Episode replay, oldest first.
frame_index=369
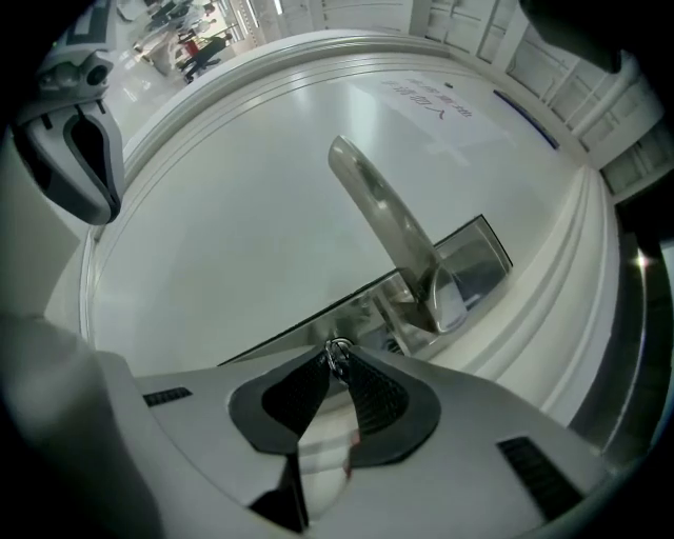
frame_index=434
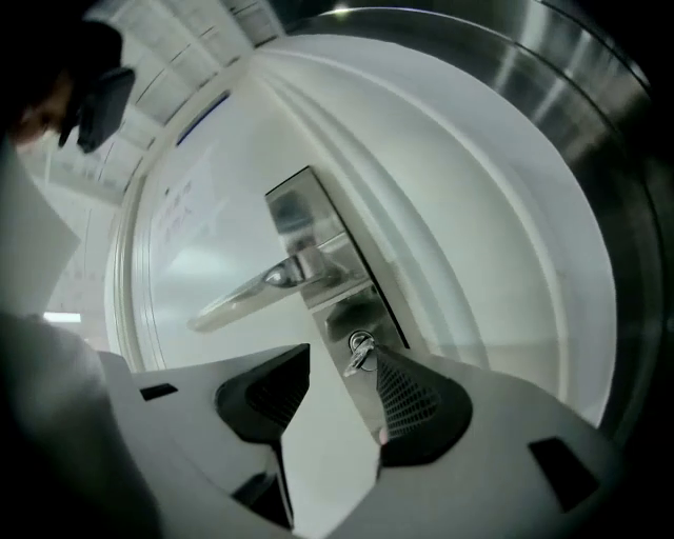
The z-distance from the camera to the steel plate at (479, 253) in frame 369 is 127mm.
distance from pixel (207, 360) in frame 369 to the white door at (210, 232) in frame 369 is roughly 155mm
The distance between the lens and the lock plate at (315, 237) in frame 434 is 154mm.
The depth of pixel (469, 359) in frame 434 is 90mm.
